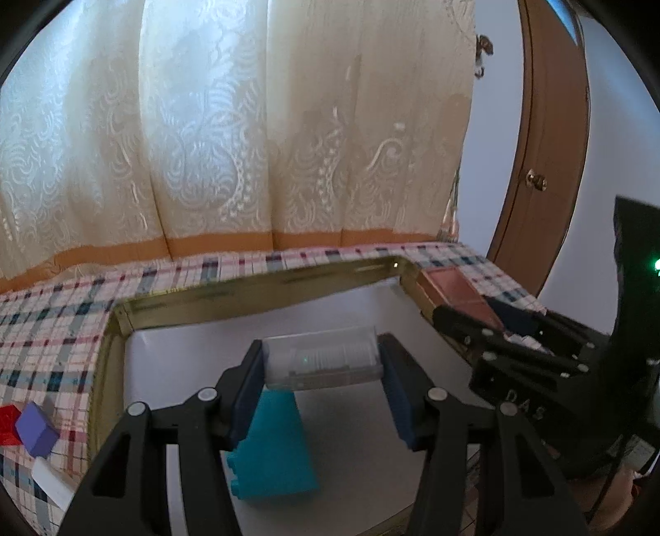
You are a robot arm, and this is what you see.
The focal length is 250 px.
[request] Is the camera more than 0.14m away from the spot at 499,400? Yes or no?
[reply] no
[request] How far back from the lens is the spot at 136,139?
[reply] The depth is 0.192m.
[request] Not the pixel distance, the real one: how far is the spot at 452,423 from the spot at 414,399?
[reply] Estimated: 0.017m.
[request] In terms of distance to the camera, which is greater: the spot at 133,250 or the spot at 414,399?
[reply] The spot at 133,250 is more distant.
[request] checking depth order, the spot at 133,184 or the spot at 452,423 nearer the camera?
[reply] The spot at 452,423, by the look of it.
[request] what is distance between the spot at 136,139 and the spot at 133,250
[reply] Around 0.147m.
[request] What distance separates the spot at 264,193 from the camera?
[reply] Roughly 0.295m from the viewpoint.
